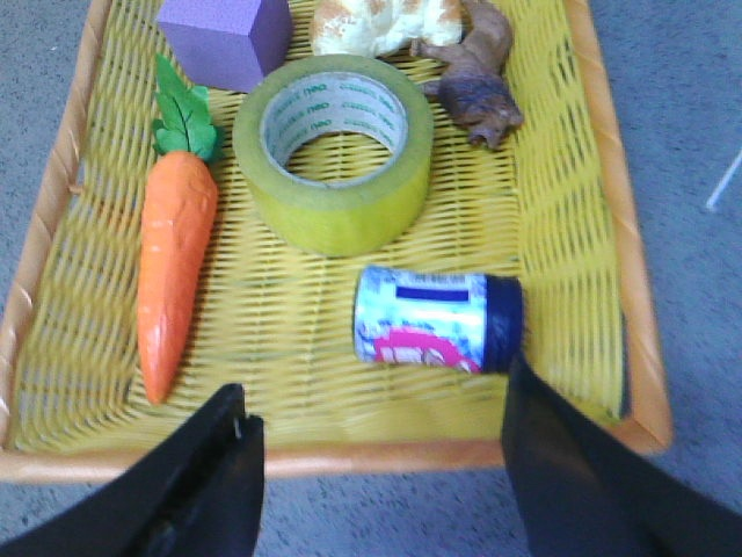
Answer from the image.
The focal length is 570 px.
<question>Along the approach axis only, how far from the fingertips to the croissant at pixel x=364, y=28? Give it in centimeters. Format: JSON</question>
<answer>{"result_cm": 29.2}</answer>
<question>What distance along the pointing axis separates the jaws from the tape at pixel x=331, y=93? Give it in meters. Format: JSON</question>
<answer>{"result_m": 0.261}</answer>
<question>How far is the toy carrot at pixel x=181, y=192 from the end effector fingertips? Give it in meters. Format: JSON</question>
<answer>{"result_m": 0.246}</answer>
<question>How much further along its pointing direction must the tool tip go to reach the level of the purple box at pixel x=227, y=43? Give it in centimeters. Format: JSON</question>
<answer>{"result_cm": 27.3}</answer>
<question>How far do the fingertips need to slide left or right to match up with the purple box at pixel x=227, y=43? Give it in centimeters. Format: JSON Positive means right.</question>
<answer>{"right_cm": -8.9}</answer>
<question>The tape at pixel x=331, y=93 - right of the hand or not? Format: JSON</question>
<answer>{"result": false}</answer>
